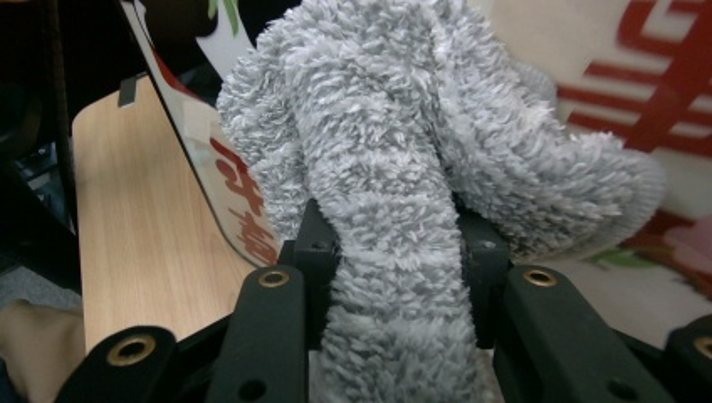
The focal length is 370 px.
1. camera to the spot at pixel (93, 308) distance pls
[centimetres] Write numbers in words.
thirty-one centimetres
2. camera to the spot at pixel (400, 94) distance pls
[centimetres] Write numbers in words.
eight centimetres
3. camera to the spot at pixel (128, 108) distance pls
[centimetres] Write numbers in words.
forty-three centimetres
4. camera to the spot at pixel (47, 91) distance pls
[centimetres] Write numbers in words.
thirty-three centimetres
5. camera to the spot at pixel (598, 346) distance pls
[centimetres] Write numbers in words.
five centimetres
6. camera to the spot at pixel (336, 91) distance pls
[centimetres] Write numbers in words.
eight centimetres
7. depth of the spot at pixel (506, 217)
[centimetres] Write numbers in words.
nine centimetres
